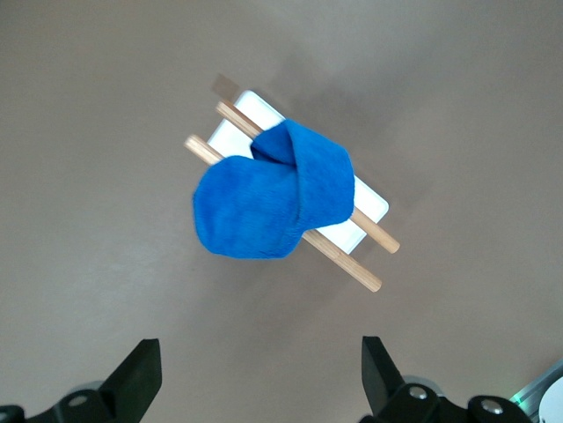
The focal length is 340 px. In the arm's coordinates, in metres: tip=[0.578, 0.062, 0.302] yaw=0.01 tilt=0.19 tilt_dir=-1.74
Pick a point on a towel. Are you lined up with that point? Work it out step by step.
Towel: at (255, 206)
Going straight down, the gripper lands at: (275, 258)
Error right in the picture ≈ -0.019 m
Error up in the picture ≈ 0.033 m
Picture right, in the arm's axes = (cos(yaw), sin(yaw)) = (cos(0.01), sin(0.01)) = (1.000, 0.010)
Picture up, in the arm's axes = (-sin(yaw), cos(yaw)) = (-0.010, 1.000)
Move = error right · picture right + error up · picture up = -0.019 · (1.000, 0.010) + 0.033 · (-0.010, 1.000) = (-0.019, 0.033) m
Target = tip + move = (0.578, 0.062) + (-0.019, 0.033) = (0.559, 0.095) m
Length of the move = √((-0.019)² + 0.033²) = 0.038 m
Lined up (within 0.02 m)? 0.038 ≥ 0.02, so no
